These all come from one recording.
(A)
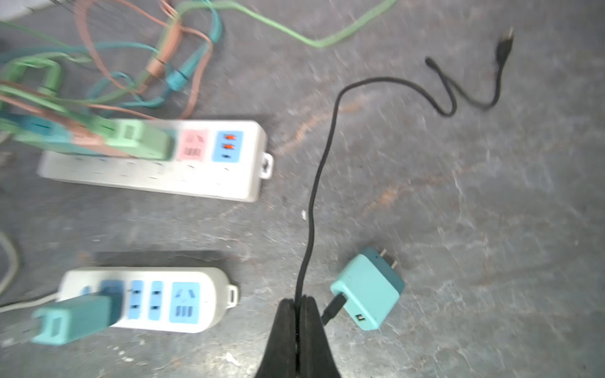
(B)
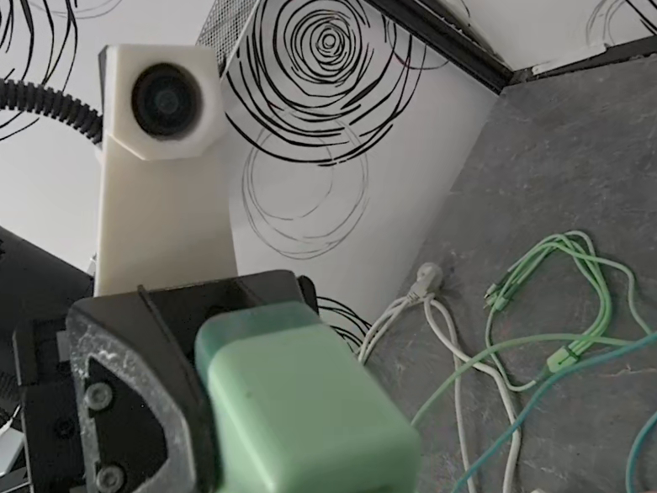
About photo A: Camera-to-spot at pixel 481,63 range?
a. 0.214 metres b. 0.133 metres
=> a. 0.214 metres
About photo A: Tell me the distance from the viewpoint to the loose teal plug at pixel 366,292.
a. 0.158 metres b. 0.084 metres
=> a. 0.158 metres
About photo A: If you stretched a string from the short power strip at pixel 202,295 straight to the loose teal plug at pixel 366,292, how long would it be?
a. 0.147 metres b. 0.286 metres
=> a. 0.147 metres
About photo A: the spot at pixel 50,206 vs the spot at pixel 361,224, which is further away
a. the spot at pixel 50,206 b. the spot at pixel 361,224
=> a. the spot at pixel 50,206
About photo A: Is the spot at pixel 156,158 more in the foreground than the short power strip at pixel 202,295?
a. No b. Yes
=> a. No
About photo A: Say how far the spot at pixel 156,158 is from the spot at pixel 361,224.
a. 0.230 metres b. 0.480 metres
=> a. 0.230 metres
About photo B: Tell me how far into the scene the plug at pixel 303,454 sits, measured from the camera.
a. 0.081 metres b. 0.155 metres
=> a. 0.081 metres
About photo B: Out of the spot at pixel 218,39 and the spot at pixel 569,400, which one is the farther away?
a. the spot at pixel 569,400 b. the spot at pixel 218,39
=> b. the spot at pixel 218,39
